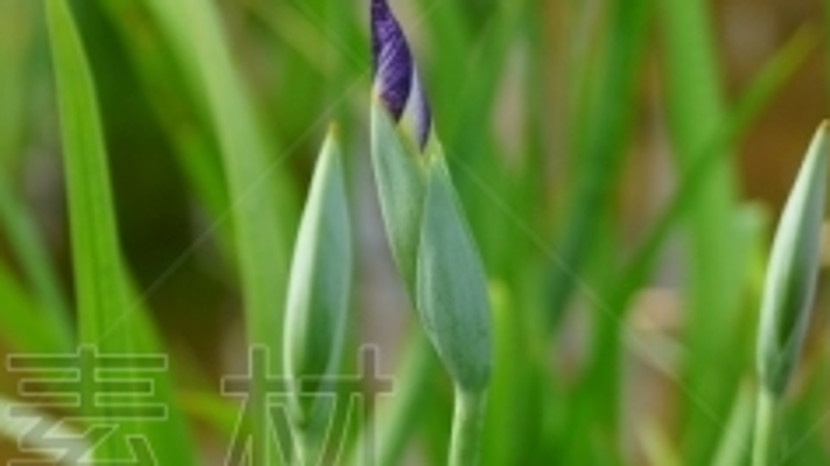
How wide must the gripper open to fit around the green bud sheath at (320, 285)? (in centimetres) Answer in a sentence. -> Width-wise, the green bud sheath at (320, 285) comes in at 1.5cm.
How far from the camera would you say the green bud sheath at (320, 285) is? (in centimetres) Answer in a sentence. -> The range from the camera to the green bud sheath at (320, 285) is 115.8cm.
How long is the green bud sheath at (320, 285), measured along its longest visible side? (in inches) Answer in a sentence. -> The actual length of the green bud sheath at (320, 285) is close to 2.8in.
